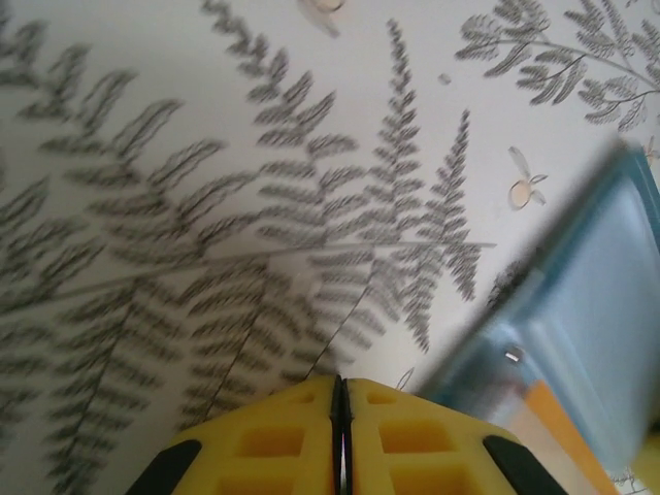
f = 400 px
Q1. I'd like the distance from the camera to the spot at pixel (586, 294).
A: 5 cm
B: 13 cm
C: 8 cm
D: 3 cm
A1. B

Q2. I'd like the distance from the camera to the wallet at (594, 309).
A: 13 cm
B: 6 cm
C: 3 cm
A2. A

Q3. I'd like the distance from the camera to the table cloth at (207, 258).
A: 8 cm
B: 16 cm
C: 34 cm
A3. A

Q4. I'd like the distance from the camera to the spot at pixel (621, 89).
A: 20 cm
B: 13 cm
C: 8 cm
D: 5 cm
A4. B

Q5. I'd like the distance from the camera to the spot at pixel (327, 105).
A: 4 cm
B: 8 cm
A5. B

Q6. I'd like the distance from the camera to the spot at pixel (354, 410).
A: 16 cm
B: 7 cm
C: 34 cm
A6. B

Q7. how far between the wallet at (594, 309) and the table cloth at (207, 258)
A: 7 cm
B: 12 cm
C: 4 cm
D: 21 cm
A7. B

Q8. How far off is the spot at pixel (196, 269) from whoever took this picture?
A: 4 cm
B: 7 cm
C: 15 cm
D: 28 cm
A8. B

